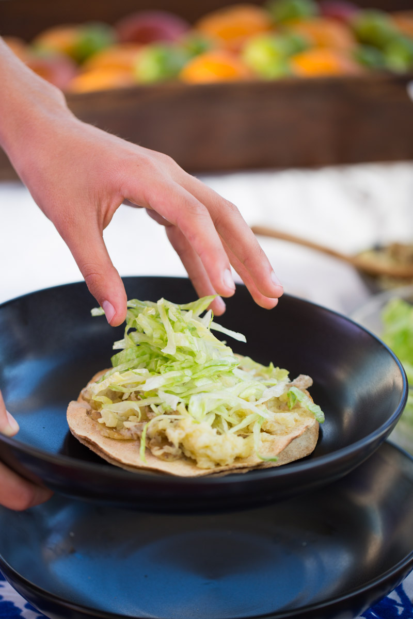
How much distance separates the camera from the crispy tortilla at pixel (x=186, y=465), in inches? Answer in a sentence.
Seen from the camera, the crispy tortilla at pixel (x=186, y=465) lies at a depth of 19.2 in.
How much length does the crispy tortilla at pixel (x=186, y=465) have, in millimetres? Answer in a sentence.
The physical length of the crispy tortilla at pixel (x=186, y=465) comes to roughly 128 mm.
